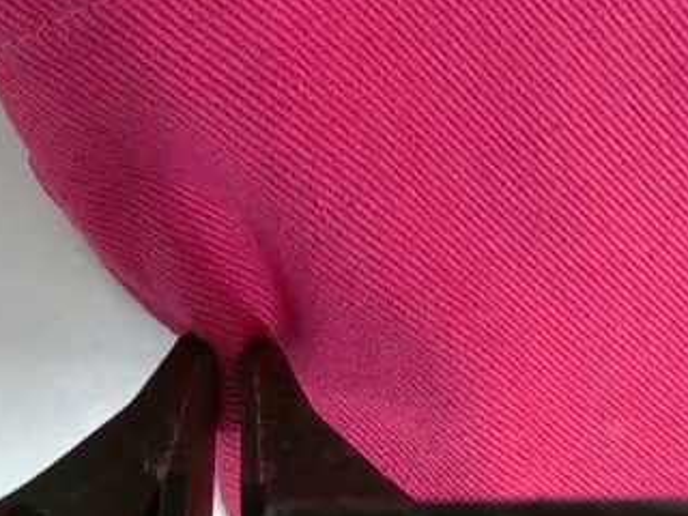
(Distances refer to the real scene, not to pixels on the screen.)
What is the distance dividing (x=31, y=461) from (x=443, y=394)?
0.082 metres

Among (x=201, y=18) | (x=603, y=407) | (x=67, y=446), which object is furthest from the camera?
(x=603, y=407)

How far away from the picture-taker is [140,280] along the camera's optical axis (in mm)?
154

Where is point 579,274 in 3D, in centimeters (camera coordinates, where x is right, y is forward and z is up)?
(4.4, 16.4, -0.3)

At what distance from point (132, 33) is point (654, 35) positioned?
90mm

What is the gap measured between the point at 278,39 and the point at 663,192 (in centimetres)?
7.7

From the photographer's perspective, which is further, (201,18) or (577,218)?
(577,218)

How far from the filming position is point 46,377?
0.152 m

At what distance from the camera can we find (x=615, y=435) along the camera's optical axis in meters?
0.181

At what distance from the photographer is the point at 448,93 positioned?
14.8 cm

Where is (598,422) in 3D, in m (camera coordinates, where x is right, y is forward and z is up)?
(0.052, 0.179, -0.034)

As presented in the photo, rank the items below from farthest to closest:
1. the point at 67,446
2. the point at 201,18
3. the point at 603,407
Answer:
the point at 603,407
the point at 67,446
the point at 201,18

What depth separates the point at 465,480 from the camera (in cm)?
17.7

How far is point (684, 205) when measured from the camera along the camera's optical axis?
163mm

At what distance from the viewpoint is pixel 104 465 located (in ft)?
0.282

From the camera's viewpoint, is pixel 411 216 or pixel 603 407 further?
pixel 603 407

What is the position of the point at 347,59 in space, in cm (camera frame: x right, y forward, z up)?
(0.0, 14.2, 3.3)

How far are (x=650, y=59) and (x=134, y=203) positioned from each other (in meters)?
0.094

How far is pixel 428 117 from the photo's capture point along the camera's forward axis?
0.487ft

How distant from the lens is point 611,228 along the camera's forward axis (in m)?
0.161

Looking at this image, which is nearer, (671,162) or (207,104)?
(207,104)

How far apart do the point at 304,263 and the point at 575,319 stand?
5.5 centimetres

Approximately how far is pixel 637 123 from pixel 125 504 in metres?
0.118
